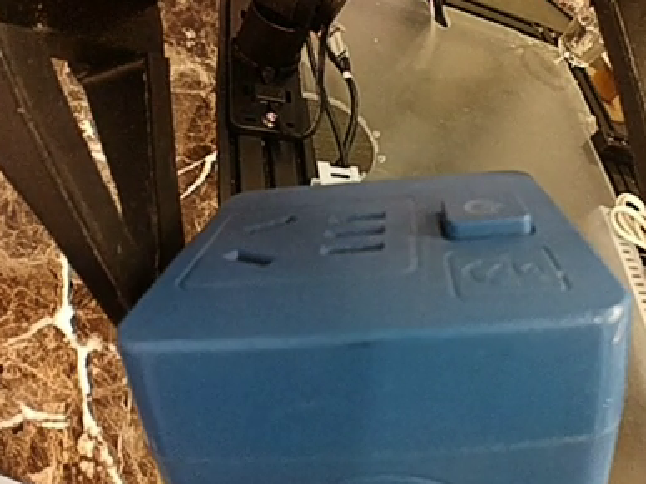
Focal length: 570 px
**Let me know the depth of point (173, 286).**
About 7.3 centimetres

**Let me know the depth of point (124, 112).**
About 11.2 centimetres

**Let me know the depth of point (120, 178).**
About 10.8 centimetres

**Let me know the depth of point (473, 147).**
About 59.5 centimetres

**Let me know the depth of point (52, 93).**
About 8.0 centimetres

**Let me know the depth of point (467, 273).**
About 6.5 centimetres

